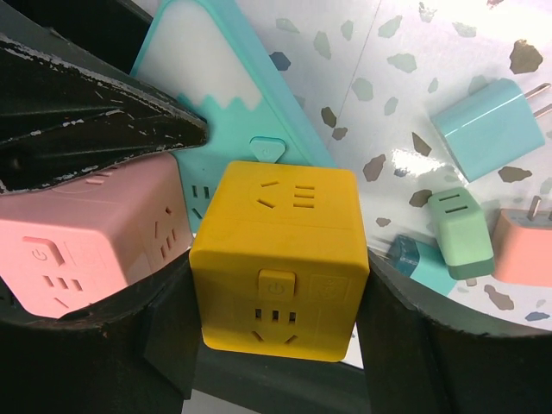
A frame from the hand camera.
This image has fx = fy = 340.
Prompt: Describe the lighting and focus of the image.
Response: Brightly lit and mostly sharp, with some glare on the surface.

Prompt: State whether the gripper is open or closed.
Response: The gripper is partly open, with its fingers held apart around a yellow cube.

Prompt: What's the distance from my viewpoint to pixel 81,398? Use a full sentence.
Response: Relative to the camera, pixel 81,398 sits at a depth of 6.0 centimetres.

Prompt: Can you measure the yellow cube plug at 280,259 to the pink cube at 95,233? Use a full sentence.
Response: The actual distance between the yellow cube plug at 280,259 and the pink cube at 95,233 is close to 6.7 centimetres.

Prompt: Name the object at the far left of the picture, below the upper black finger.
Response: It is a pink block-shaped power socket with outlet slots and a power button.

